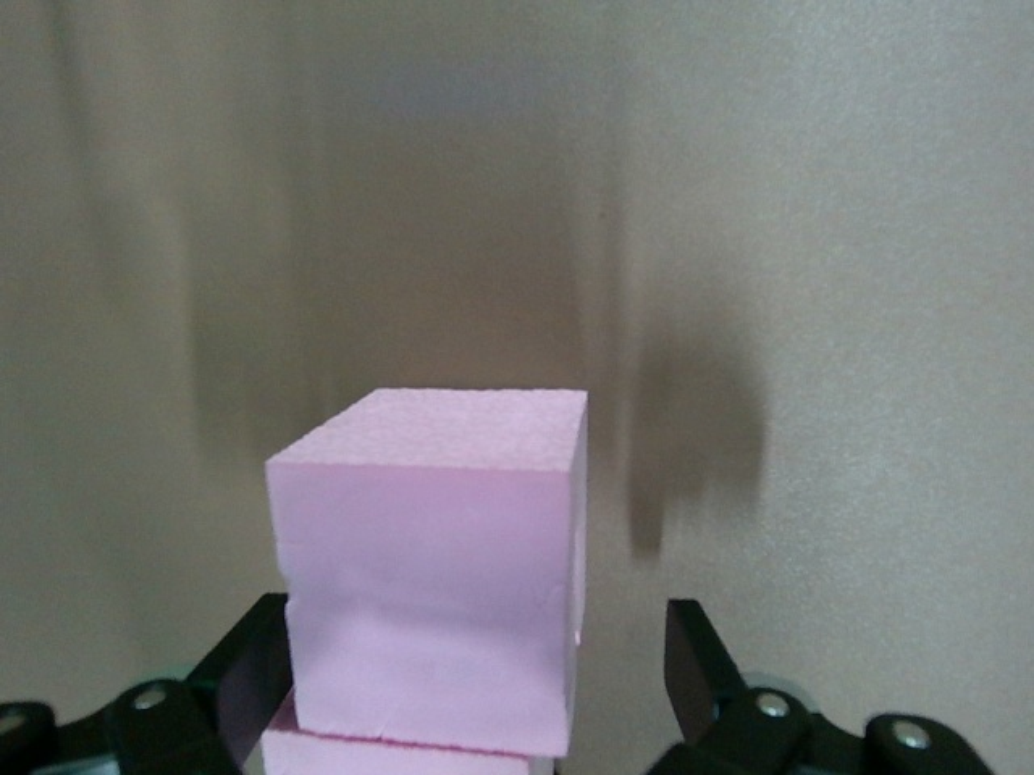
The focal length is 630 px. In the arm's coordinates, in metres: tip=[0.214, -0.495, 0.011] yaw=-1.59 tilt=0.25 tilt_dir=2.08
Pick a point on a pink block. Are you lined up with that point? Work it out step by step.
Pink block: pixel (428, 509)
Where the gripper would land: (482, 631)
Gap right in the image ≈ 0.004 m
Gap up in the image ≈ 0.051 m
Image right, in the arm's axes = (cos(yaw), sin(yaw)) = (cos(-1.59), sin(-1.59)) = (-0.019, -1.000)
Image up, in the arm's axes = (-sin(yaw), cos(yaw)) = (1.000, -0.019)
Move = gap right × image right + gap up × image up = 0.004 × (-0.019, -1.000) + 0.051 × (1.000, -0.019) = (0.051, -0.005) m
Goal = tip + move = (0.214, -0.495) + (0.051, -0.005) = (0.265, -0.500) m
Length of the move = √(0.051² + (-0.005)²) = 0.051 m
Lined up (within 0.02 m)? 0.051 ≥ 0.02, so no
